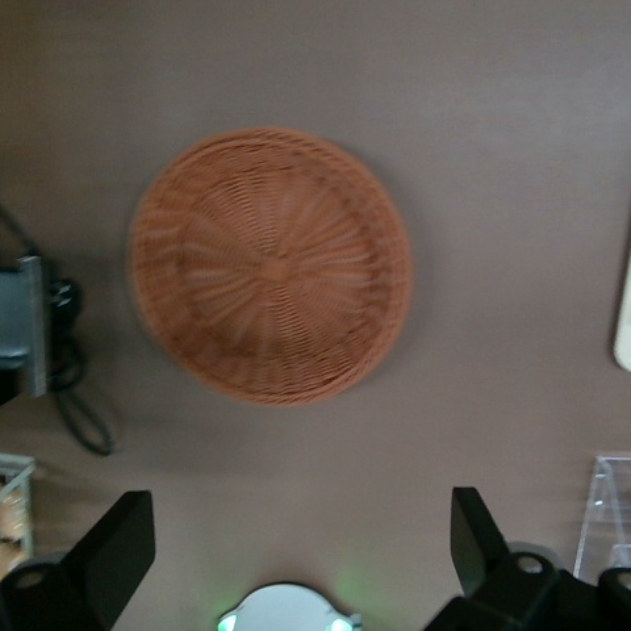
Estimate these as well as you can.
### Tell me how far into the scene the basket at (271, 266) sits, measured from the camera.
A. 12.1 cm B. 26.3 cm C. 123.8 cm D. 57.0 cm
D. 57.0 cm

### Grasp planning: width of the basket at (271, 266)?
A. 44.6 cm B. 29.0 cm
B. 29.0 cm

